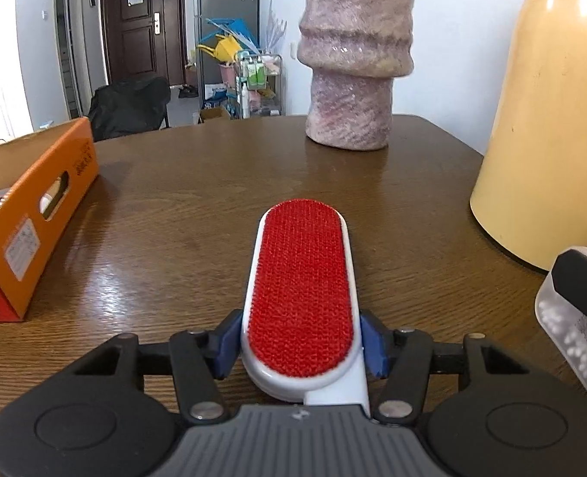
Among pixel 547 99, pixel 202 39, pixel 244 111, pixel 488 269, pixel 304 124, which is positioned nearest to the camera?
pixel 547 99

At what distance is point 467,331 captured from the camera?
0.562 feet

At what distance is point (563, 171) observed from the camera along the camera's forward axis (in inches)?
6.59

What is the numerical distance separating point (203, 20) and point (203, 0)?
0.616 ft

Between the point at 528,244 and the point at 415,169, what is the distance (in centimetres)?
16.4

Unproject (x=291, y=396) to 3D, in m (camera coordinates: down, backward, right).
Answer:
(0.060, -0.113, -0.001)

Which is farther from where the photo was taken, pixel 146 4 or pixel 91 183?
pixel 146 4

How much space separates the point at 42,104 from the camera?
2005mm

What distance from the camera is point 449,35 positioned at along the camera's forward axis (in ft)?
1.548

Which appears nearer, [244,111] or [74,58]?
[244,111]

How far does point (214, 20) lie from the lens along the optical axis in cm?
200.2

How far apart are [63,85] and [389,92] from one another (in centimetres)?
348.3

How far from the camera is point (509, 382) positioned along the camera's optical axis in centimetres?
6.0

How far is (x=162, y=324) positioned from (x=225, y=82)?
2.634 metres

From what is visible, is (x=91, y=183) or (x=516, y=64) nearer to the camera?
(x=516, y=64)

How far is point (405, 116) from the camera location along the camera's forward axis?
50.1 centimetres

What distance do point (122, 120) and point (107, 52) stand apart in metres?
3.272

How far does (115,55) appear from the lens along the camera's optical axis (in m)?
3.422

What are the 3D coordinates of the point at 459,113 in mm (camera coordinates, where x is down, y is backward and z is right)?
(-232, -510, 305)

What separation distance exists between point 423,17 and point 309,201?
606 mm

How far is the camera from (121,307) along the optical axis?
0.183 meters

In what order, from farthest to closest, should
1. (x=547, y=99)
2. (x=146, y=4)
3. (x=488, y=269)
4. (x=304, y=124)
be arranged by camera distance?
(x=146, y=4), (x=304, y=124), (x=488, y=269), (x=547, y=99)

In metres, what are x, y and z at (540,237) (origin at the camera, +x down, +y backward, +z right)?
(0.000, -0.199, 0.193)
